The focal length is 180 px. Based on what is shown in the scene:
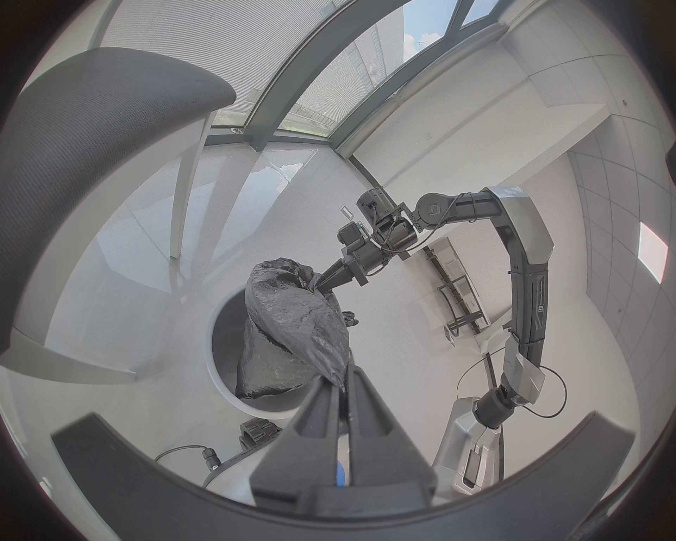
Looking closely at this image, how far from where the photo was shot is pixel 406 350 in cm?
99.5

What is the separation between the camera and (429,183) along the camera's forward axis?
7.219 ft

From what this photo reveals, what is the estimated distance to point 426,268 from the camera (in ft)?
7.715

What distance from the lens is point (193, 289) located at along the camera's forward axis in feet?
1.323

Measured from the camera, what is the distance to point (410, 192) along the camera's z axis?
2.369m

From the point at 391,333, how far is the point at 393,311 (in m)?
0.172

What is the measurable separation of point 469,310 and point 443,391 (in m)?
2.311

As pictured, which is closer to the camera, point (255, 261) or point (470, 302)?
point (255, 261)

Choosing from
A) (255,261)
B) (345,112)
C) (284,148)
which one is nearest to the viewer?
(255,261)

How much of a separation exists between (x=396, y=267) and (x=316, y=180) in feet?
3.112

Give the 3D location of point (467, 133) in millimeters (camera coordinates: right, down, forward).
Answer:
(1666, -1796, 1678)

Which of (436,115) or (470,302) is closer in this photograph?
(436,115)

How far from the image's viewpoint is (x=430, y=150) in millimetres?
1980

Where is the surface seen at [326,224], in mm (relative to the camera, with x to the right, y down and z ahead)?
(-71, -281, 1044)

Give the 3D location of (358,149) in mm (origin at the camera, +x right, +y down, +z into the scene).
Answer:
(282, -1731, 2260)

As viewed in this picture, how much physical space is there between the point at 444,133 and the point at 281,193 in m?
2.374

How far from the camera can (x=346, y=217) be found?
50.72 inches

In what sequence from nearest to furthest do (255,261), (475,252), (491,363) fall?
(255,261) → (475,252) → (491,363)

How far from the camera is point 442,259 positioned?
254.5 centimetres

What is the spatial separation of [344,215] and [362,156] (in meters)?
1.627

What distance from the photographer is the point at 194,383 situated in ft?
0.988

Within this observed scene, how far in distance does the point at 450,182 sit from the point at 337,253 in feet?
7.040

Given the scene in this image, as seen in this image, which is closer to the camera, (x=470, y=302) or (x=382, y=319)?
(x=382, y=319)
